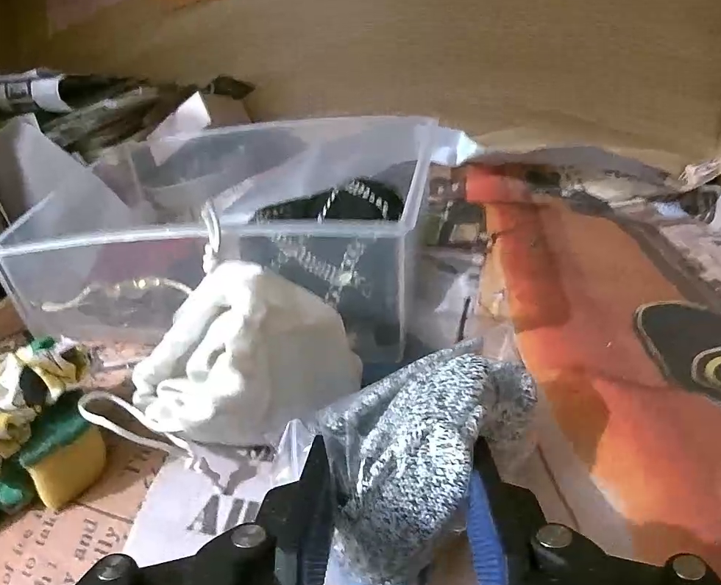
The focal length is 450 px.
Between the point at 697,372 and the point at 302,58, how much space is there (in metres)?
0.387

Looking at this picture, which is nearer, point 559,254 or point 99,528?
point 99,528

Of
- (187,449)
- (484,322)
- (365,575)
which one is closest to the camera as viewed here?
(365,575)

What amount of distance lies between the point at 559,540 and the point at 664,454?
3.86 inches

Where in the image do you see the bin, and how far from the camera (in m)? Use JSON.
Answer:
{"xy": [203, 237], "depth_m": 0.179}

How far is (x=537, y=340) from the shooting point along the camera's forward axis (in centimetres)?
20.4

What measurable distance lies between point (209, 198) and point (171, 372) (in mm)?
230

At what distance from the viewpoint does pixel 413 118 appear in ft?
0.930

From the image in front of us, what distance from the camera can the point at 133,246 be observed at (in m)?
0.189

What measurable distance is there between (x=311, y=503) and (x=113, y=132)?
38.4cm

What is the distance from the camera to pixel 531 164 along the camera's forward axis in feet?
1.215

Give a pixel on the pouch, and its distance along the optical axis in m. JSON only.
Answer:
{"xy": [254, 354], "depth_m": 0.140}

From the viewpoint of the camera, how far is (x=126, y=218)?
33.9 cm

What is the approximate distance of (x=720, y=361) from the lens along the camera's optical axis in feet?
0.563

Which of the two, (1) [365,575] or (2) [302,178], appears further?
(2) [302,178]

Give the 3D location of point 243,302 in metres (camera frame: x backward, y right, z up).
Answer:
(-0.142, -0.037, -0.003)

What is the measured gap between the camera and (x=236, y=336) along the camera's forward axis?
0.137m

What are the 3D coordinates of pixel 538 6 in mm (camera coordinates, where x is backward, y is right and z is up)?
(-292, 135, 234)

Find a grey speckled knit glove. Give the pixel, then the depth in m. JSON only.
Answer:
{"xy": [424, 442], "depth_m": 0.104}

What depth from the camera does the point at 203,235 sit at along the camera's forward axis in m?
0.178
